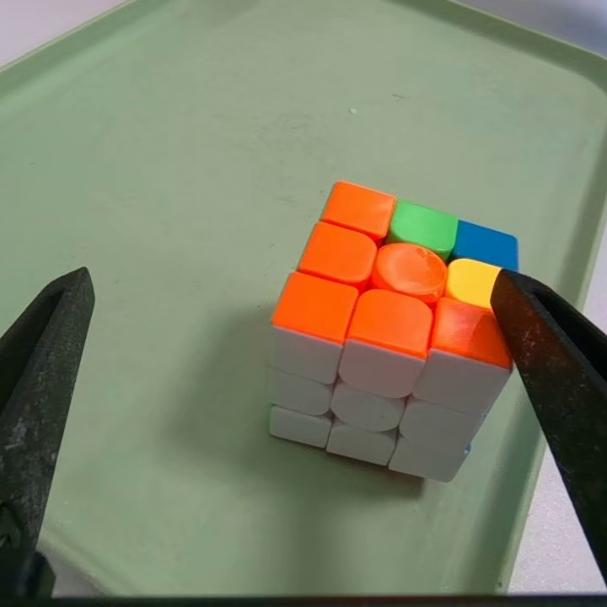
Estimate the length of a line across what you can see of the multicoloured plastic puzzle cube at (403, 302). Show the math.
Actual span ≈ 7.5 cm
Opposite edges: (357, 459), (432, 209)
Span in pixels = √((432 − 357)² + (459 − 209)²) = 261 px
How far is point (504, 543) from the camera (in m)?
0.154
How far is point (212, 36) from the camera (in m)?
0.309
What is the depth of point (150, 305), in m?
0.196
